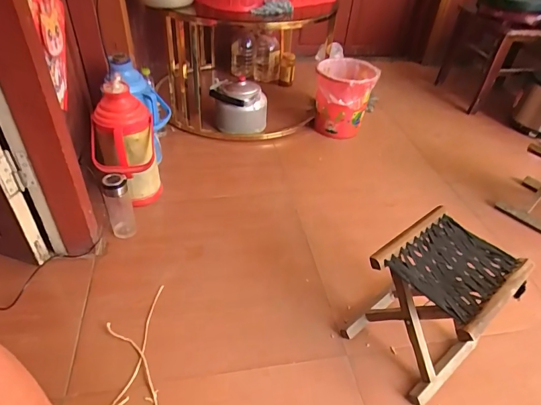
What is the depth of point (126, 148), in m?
1.058
